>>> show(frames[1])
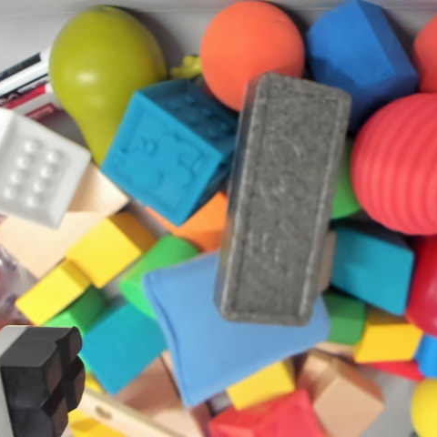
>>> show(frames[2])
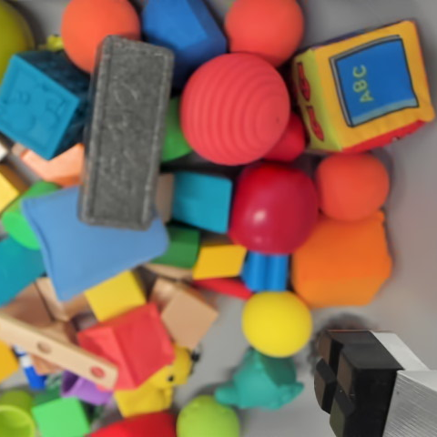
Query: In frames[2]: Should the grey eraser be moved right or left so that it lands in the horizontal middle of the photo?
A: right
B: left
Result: A
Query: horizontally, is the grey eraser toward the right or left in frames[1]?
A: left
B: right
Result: B
